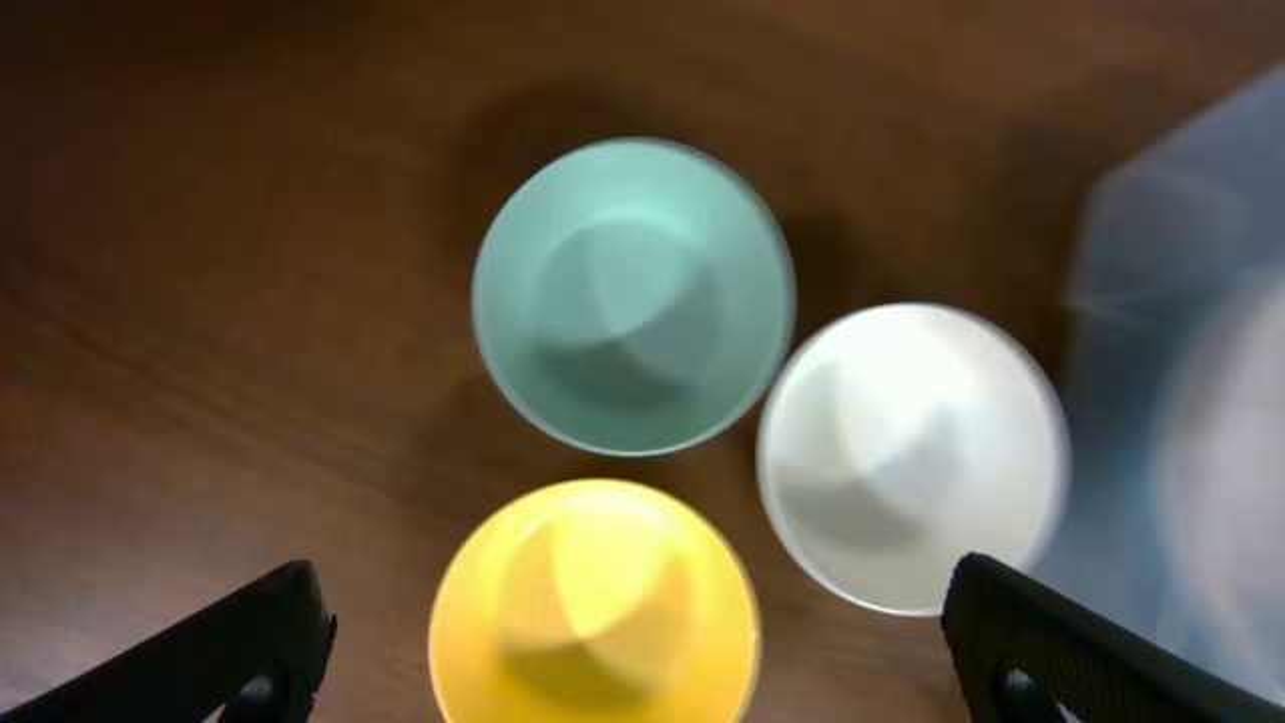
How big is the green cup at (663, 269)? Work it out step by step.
True span ≈ 12.8 cm
Edge pixels: (521, 412), (748, 185)
Apparent span = √((748 − 521)² + (412 − 185)²) = 321 px
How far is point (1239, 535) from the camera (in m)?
0.224
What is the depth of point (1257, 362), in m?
0.215
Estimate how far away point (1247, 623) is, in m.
0.227
